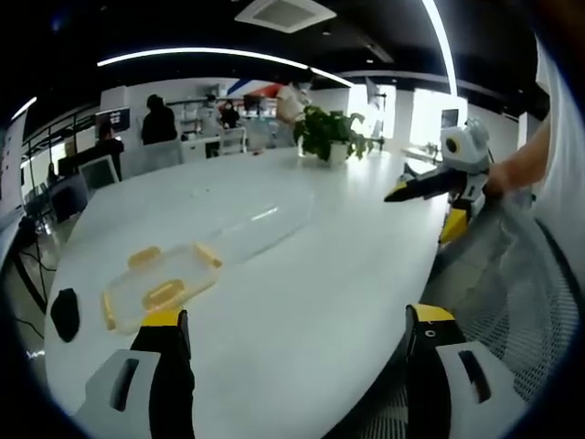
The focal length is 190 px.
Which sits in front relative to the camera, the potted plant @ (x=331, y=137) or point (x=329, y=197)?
The potted plant @ (x=331, y=137) and point (x=329, y=197) differ in depth, and the closer of them is point (x=329, y=197).
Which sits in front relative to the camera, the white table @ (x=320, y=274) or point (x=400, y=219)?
The white table @ (x=320, y=274) and point (x=400, y=219) differ in depth, and the closer of them is the white table @ (x=320, y=274).
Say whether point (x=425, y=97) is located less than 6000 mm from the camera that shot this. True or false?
True.
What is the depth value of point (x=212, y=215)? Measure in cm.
Measured from the camera, point (x=212, y=215) is 40.9 cm away.
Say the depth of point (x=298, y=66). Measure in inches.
Seen from the camera, point (x=298, y=66) lies at a depth of 149.5 in.
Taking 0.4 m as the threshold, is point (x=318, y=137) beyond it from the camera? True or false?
True.
